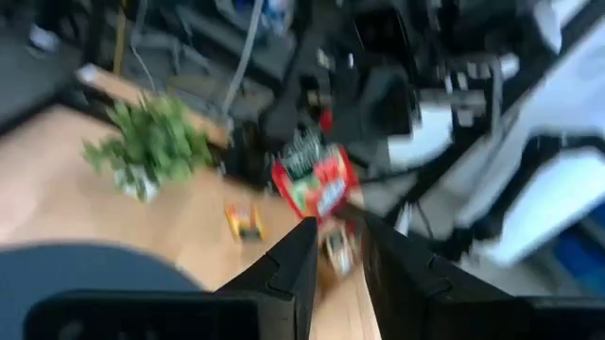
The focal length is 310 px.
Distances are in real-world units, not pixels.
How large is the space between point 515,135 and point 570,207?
83.2cm

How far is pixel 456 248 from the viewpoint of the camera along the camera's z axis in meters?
0.830

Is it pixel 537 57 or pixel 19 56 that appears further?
pixel 19 56

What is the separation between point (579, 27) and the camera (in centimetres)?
49.9

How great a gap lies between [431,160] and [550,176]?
112.92 inches

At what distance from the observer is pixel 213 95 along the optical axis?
8.599 ft

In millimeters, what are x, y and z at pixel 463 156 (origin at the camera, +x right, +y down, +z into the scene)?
(326, -35, 629)

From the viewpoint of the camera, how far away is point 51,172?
445 millimetres

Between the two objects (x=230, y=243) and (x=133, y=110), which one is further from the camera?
(x=230, y=243)

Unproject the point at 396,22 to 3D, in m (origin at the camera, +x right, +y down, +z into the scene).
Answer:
(0.074, -0.123, 0.247)

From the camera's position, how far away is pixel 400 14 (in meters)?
0.241

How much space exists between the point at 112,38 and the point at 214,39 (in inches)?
69.32

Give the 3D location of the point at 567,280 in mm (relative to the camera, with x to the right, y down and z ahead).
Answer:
(2669, 1089, 3086)

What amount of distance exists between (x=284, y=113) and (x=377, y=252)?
0.515 metres

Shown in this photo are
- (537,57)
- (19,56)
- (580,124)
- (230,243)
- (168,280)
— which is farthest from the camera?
(580,124)

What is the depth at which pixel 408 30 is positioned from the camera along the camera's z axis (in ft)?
0.809

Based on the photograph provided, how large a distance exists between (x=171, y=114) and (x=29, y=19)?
248.8 centimetres

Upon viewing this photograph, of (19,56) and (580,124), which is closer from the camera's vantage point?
(19,56)

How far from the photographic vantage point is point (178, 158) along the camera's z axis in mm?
442

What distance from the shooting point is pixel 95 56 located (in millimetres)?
1861

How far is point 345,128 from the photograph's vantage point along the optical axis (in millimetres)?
239

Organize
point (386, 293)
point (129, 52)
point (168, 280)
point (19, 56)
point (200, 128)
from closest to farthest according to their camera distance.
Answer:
point (386, 293)
point (168, 280)
point (200, 128)
point (19, 56)
point (129, 52)

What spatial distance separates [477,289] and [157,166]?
0.447m
